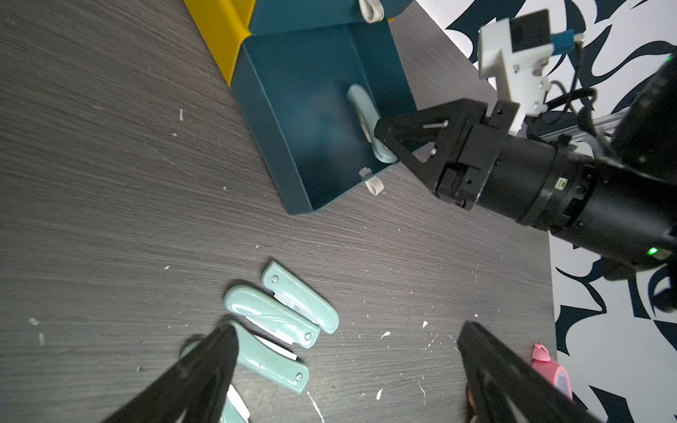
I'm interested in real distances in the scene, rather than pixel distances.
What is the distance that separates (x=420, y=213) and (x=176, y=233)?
1.015 ft

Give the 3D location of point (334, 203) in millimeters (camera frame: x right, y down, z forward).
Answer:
(-11, 0, 280)

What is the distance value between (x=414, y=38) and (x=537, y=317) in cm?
63.6

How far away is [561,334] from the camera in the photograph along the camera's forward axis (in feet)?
2.089

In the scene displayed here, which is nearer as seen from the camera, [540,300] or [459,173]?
[459,173]

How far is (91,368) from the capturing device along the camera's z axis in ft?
0.511

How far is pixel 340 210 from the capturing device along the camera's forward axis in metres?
0.284

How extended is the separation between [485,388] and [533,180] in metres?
0.131

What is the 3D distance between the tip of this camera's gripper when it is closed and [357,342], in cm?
20.4

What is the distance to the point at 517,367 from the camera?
68mm

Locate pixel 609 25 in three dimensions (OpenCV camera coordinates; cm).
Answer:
(52.7, -33.2, 46.7)

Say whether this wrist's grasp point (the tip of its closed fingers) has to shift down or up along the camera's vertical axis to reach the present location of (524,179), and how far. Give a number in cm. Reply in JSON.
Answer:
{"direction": "up", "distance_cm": 6.6}

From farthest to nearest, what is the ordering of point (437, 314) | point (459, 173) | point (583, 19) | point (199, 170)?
1. point (583, 19)
2. point (437, 314)
3. point (199, 170)
4. point (459, 173)

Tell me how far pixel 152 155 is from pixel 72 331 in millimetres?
121

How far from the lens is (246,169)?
229 mm

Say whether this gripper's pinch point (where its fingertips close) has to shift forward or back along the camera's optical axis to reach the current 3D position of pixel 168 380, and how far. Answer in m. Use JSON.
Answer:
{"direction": "back", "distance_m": 0.031}

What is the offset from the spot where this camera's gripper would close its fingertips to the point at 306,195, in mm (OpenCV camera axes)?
(-32, -57, 103)

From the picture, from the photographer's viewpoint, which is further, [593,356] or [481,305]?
[593,356]

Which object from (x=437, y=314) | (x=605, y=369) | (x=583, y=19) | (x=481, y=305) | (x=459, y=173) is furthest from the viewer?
(x=605, y=369)

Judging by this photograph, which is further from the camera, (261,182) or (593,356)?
(593,356)

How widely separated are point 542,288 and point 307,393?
643 millimetres

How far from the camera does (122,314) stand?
0.167 metres

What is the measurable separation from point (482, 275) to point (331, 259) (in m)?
0.332

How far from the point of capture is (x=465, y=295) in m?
0.405

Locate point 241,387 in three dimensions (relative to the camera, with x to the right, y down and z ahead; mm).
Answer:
(-88, 147, 202)

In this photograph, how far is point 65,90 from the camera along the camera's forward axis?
6.55 inches

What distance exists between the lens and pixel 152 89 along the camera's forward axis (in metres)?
0.195
